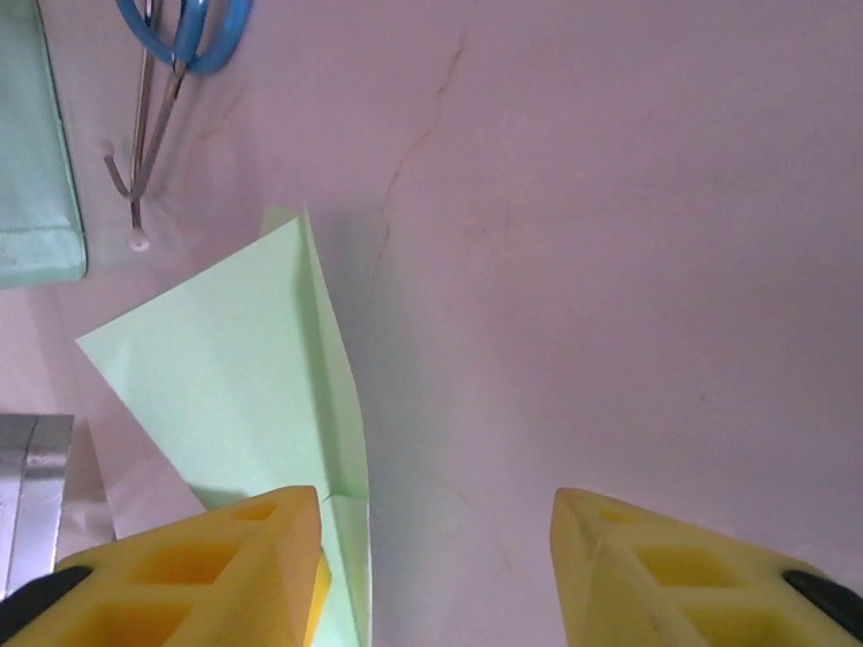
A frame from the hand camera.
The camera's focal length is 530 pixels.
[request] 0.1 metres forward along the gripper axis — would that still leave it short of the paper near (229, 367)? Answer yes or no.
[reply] No.
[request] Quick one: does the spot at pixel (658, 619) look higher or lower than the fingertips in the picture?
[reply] The spot at pixel (658, 619) is lower in the picture.
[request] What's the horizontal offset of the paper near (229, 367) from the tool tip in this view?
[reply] Roughly 0.066 metres left.
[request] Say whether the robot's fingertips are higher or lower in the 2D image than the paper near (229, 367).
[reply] In the 2D image, the robot's fingertips appear lower than the paper near (229, 367).
